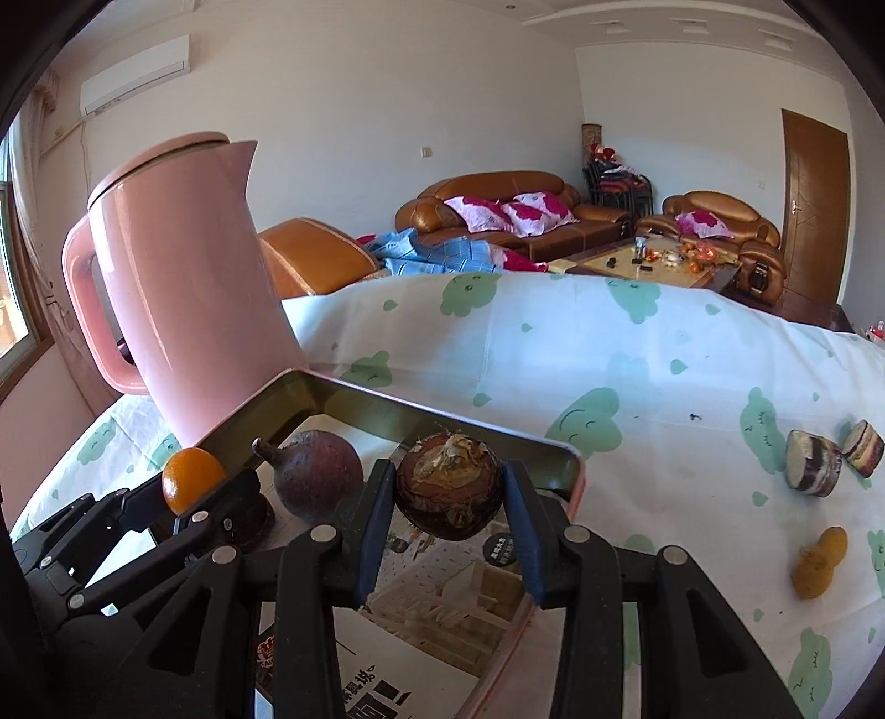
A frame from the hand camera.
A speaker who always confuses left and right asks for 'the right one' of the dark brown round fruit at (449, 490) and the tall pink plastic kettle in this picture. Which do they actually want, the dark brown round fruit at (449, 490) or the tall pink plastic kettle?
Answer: the tall pink plastic kettle
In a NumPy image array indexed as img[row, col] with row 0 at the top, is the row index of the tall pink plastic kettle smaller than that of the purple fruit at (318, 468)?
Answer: yes
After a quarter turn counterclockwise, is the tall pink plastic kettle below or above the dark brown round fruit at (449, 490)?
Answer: below
